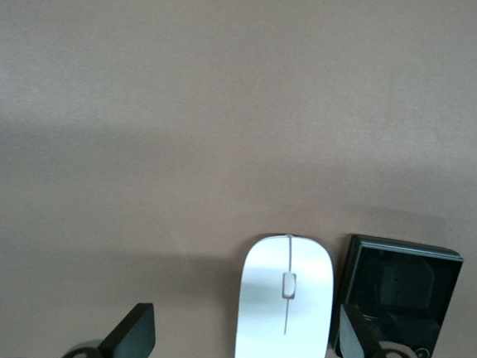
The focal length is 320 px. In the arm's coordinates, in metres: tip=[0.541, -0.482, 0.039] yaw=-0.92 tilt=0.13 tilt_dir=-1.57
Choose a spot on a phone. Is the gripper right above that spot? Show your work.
Phone: pixel (401, 295)
Going straight down, the gripper lands at: (245, 302)
Error right in the picture ≈ 0.099 m
Error up in the picture ≈ -0.007 m (measured parallel to the ground, though from here the point appears above the landing spot)
Picture right, in the arm's axes = (cos(yaw), sin(yaw)) = (cos(-0.92), sin(-0.92)) = (0.606, -0.796)
Picture up, in the arm's axes = (-sin(yaw), cos(yaw)) = (0.796, 0.606)
Move = error right × picture right + error up × picture up = 0.099 × (0.606, -0.796) + (-0.007) × (0.796, 0.606) = (0.054, -0.083) m
Target = tip + move = (0.541, -0.482) + (0.054, -0.083) = (0.595, -0.565) m
Distance to move = √(0.054² + (-0.083)²) = 0.099 m
Lined up (within 0.02 m)? 0.099 ≥ 0.02, so no
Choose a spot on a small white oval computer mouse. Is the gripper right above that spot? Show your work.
Small white oval computer mouse: pixel (284, 323)
Going straight down, the gripper lands at: (245, 302)
Error right in the picture ≈ 0.022 m
Error up in the picture ≈ -0.014 m
Picture right, in the arm's axes = (cos(yaw), sin(yaw)) = (cos(-0.92), sin(-0.92)) = (0.606, -0.796)
Picture up, in the arm's axes = (-sin(yaw), cos(yaw)) = (0.796, 0.606)
Move = error right × picture right + error up × picture up = 0.022 × (0.606, -0.796) + (-0.014) × (0.796, 0.606) = (0.002, -0.026) m
Target = tip + move = (0.541, -0.482) + (0.002, -0.026) = (0.543, -0.508) m
Distance to move = √(0.002² + (-0.026)²) = 0.026 m
Lined up (within 0.02 m)? 0.026 ≥ 0.02, so no
